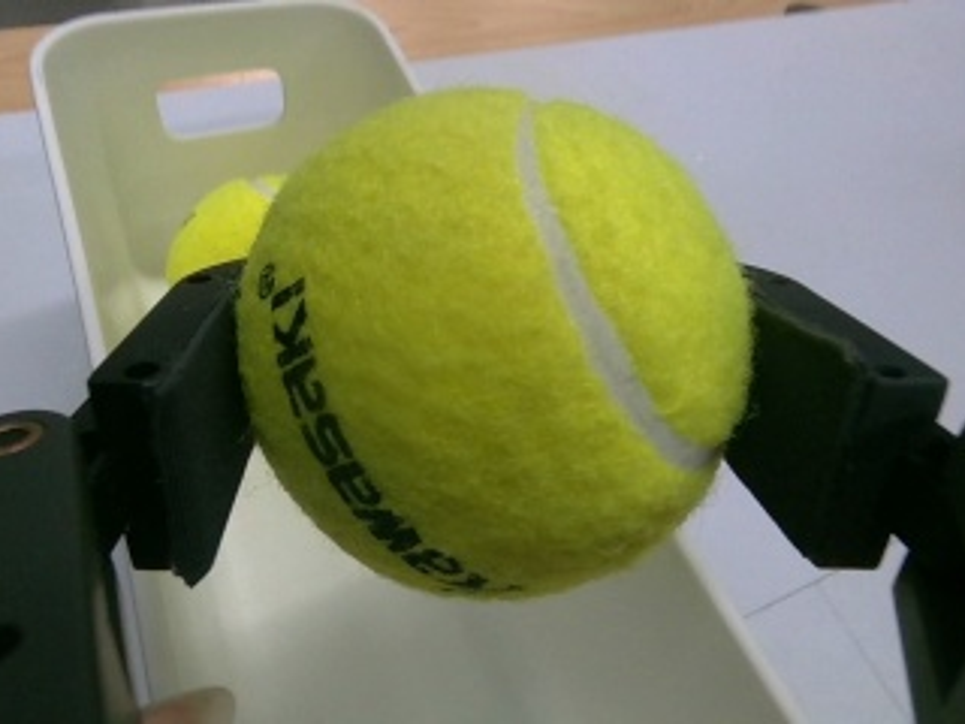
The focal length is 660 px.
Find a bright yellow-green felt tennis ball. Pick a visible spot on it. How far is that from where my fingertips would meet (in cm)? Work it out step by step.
Where the fingertips would meet: at (465, 333), depth ≈ 10.8 cm
Bright yellow-green felt tennis ball: at (496, 336), depth ≈ 5.5 cm
Forward = object depth − fingertip depth = 5.5 − 10.8 = -5.3 cm
Right of the fingertips ≈ 0.0 cm
Down from the fingertips ≈ 0.2 cm
Distance = √(forward² + right² + down²) = √((-5.3)² + 0.0² + 0.2²) = 5.3 cm
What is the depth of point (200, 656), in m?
0.180
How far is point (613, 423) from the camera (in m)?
0.058
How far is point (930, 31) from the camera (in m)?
0.449
